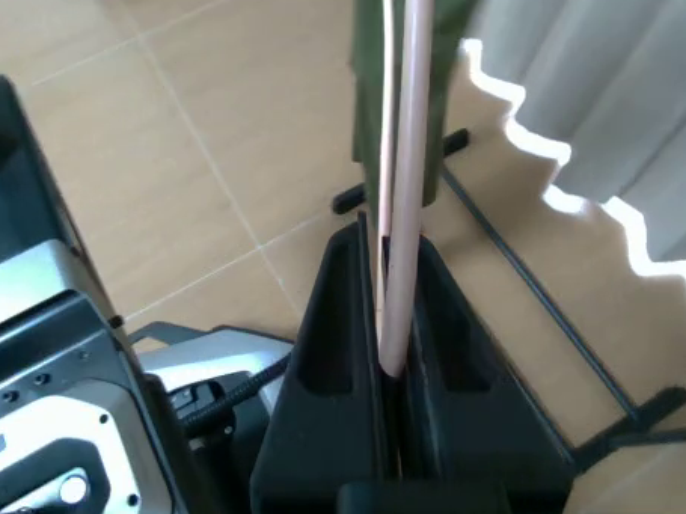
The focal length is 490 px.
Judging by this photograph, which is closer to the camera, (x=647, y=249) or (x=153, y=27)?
(x=647, y=249)

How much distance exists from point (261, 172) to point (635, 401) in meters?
1.00

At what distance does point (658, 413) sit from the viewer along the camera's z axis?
95.6cm

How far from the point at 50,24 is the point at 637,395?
6.303 feet

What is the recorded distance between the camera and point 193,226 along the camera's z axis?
123.0 cm

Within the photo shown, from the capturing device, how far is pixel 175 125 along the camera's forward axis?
1350mm

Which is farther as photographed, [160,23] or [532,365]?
[160,23]

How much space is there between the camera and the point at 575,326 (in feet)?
3.48

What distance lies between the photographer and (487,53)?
1262 mm

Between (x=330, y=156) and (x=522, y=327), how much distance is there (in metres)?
0.64

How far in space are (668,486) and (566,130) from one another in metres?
0.79

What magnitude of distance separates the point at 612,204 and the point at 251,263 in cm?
87.3

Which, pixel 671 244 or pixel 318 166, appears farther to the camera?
pixel 318 166

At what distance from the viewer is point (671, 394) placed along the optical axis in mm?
976

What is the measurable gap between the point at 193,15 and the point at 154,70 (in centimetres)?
22.8

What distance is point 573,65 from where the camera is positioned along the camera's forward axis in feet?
3.36

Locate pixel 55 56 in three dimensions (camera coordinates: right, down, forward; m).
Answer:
(-0.878, -0.613, 1.483)

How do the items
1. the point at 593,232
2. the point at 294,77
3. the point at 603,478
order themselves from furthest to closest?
the point at 294,77 → the point at 593,232 → the point at 603,478

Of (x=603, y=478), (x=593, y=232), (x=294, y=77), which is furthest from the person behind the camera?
(x=294, y=77)

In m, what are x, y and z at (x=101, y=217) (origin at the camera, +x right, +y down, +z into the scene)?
(-0.621, -0.101, 1.257)

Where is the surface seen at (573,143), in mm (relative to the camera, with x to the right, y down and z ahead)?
(527, -258, 1107)

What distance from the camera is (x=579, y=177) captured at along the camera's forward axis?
1120 millimetres

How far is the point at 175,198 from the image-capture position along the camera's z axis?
126.5 cm
